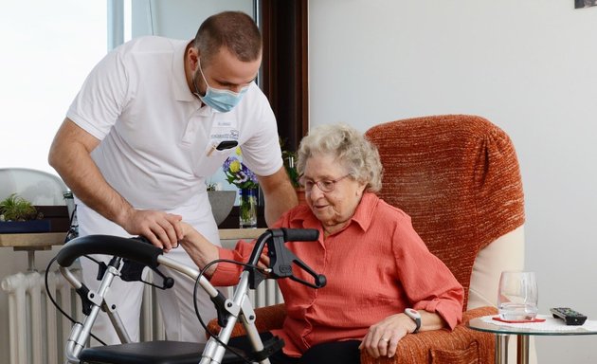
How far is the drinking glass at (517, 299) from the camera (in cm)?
188.6
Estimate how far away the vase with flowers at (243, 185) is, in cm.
336.7
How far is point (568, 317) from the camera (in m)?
1.810
